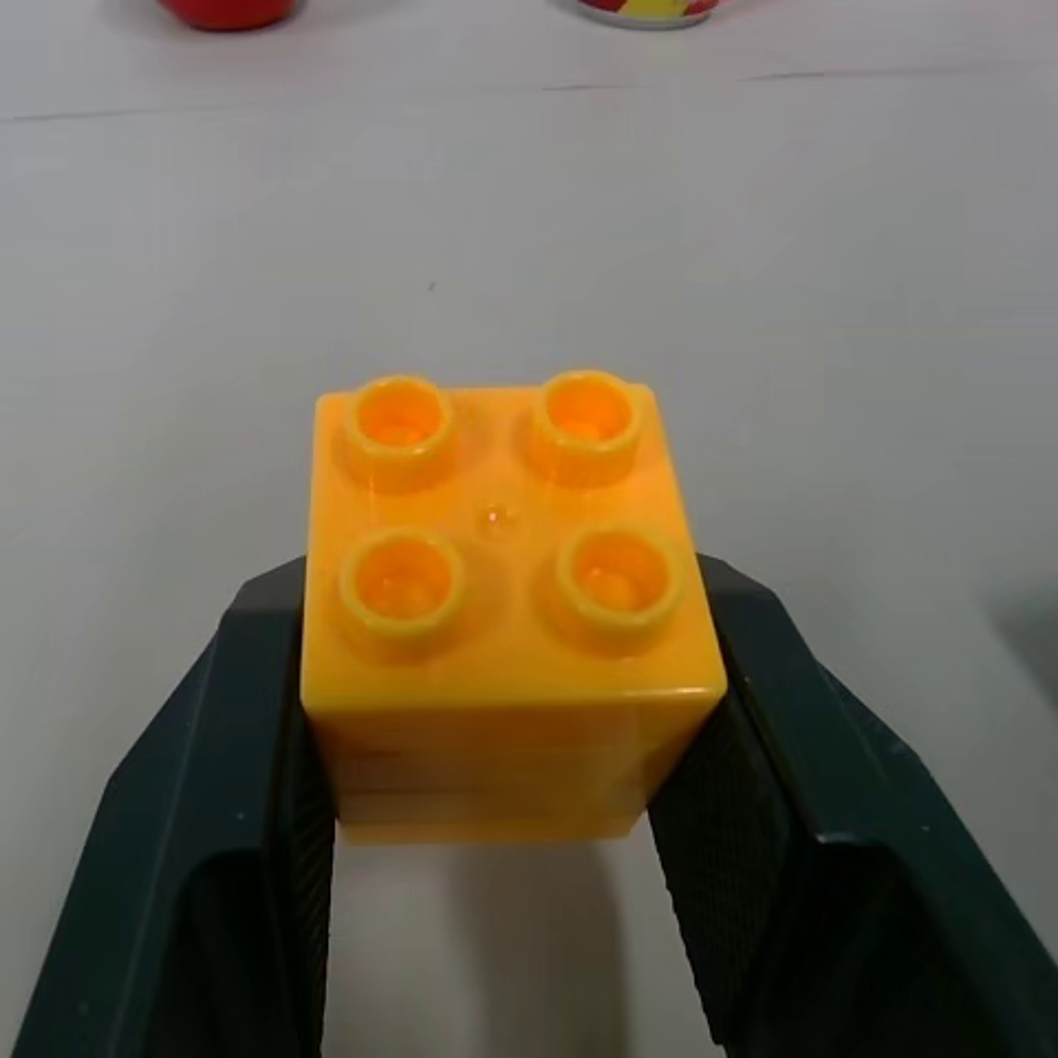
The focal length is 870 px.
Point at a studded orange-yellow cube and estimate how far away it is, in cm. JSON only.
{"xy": [516, 671], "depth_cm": 6.6}
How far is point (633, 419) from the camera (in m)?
0.077
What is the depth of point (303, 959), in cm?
6.2
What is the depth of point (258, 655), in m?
0.070
